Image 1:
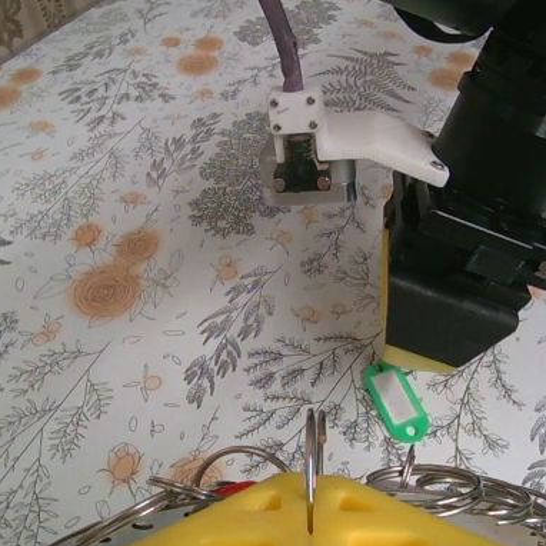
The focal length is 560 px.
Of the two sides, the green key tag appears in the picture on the right.
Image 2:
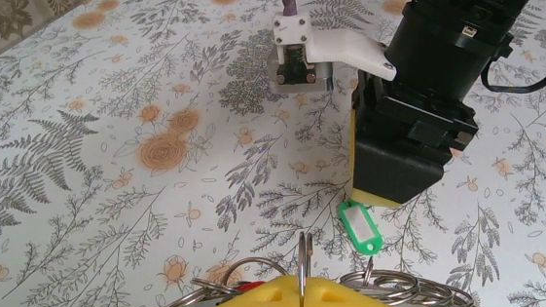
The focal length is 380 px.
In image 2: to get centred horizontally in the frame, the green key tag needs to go left.
